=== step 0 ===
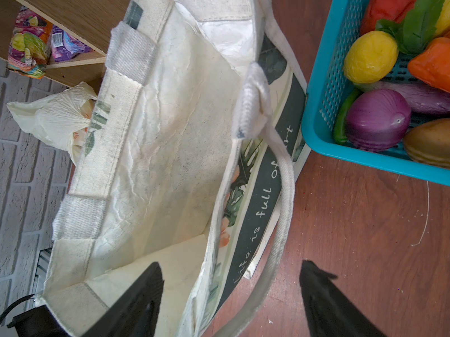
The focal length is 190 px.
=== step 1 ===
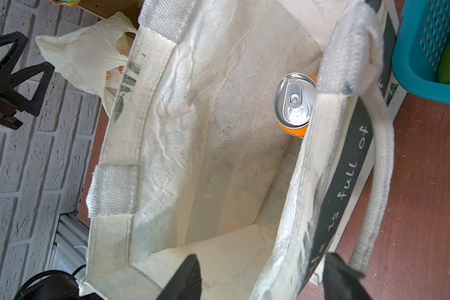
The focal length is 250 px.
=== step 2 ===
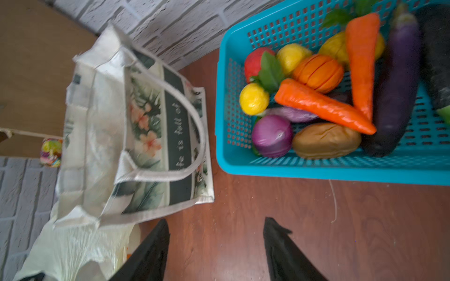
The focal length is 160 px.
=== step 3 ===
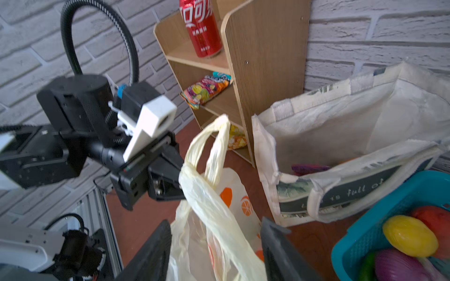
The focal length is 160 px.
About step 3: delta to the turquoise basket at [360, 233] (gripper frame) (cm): right: 24.2, down: 16.4 and forward: 10.2
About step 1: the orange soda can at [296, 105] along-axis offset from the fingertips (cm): 19.0
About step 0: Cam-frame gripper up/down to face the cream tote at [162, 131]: up
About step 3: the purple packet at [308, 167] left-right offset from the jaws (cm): right: 19.5
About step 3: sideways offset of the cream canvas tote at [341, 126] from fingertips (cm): right: 29.3
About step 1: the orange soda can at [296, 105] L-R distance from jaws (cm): right: 4.1
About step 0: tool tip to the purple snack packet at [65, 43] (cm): 41.6
